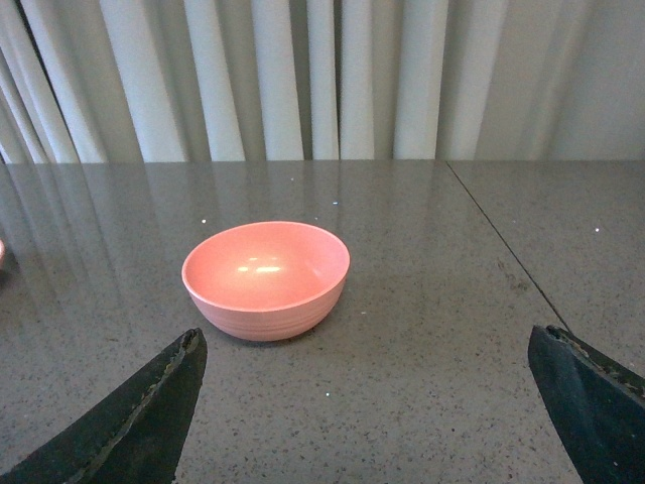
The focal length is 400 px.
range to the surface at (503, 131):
70.6 cm.
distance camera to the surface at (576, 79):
67.1 cm.
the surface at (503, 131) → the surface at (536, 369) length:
70.5 cm.
